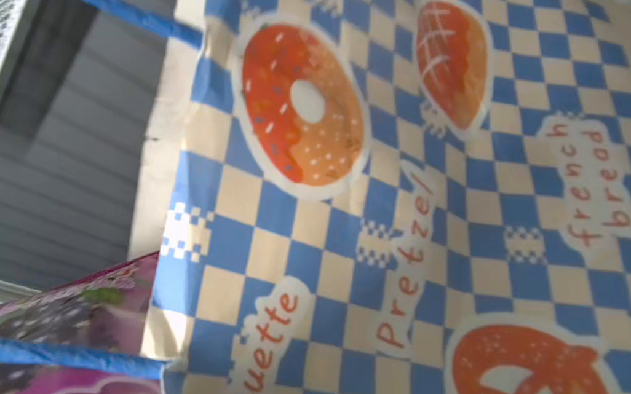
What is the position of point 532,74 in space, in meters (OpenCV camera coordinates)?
(0.078, -0.042, 0.197)

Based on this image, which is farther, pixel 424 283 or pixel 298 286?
pixel 424 283

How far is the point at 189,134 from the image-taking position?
102mm

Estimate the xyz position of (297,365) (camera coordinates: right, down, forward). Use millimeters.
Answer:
(-5, 40, 104)

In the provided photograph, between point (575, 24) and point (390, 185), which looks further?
point (575, 24)

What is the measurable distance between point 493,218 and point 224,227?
102 mm

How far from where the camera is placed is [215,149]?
106 mm

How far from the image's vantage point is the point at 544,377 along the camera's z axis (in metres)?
0.146

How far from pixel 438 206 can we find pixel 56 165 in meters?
0.652

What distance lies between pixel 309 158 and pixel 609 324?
0.360 feet

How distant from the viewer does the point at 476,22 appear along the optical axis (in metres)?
0.196

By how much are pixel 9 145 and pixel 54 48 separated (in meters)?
0.182

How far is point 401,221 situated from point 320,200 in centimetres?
2.9

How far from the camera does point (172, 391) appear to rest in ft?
0.273

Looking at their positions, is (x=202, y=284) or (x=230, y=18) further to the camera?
(x=230, y=18)

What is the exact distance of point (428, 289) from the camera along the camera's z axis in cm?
13.9

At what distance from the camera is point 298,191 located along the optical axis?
0.117 m

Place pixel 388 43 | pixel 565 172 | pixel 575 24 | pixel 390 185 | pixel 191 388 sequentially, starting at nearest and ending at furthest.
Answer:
pixel 191 388 < pixel 390 185 < pixel 388 43 < pixel 565 172 < pixel 575 24

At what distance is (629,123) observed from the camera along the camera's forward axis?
19.8 centimetres

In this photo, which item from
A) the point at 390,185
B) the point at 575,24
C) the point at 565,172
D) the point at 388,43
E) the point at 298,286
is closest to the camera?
the point at 298,286

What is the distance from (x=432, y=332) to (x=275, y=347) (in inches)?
2.13

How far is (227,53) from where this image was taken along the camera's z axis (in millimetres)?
114

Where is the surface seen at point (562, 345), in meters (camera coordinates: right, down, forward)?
(0.073, 0.044, 0.153)
